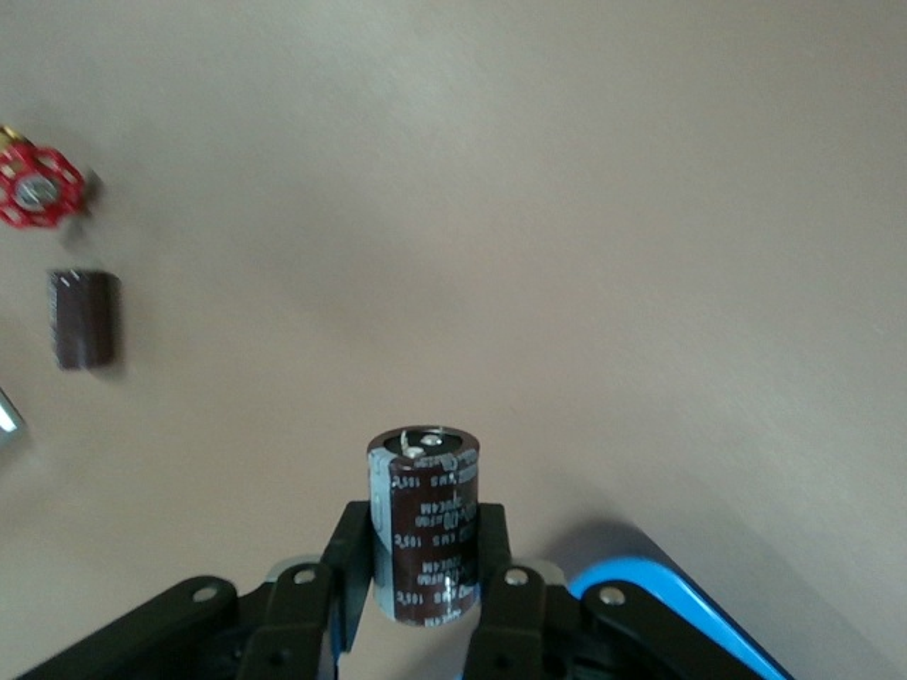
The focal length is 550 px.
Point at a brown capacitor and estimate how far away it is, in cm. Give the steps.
Pixel: (423, 523)
Endpoints: (423, 425), (423, 625)
Apparent size = 625 − 425 = 200 px
Physical size ≈ 5.4 cm
Distance = focal length × physical size ÷ apparent size = 550 × 5.4 ÷ 200 = 14.8 cm
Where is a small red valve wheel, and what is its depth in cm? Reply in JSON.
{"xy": [41, 193], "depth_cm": 31.6}
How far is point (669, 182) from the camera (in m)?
0.290
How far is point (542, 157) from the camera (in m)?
0.299
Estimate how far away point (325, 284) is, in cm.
32.7
